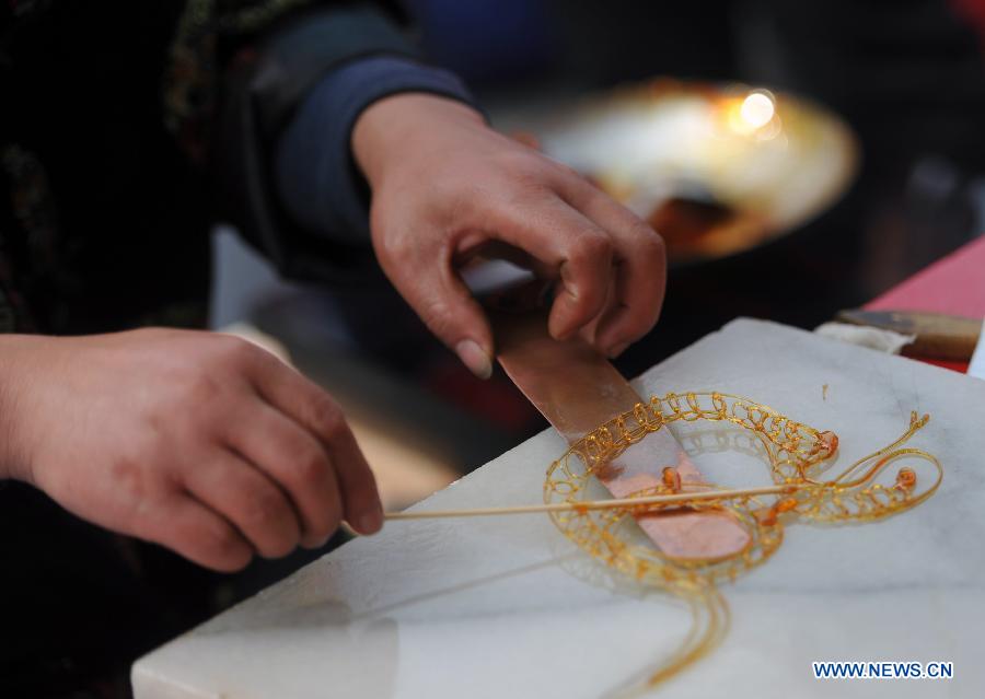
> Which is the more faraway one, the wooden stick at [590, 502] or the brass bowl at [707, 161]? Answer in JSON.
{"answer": "brass bowl"}
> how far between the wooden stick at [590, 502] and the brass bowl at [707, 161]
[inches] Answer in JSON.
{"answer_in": 26.0}
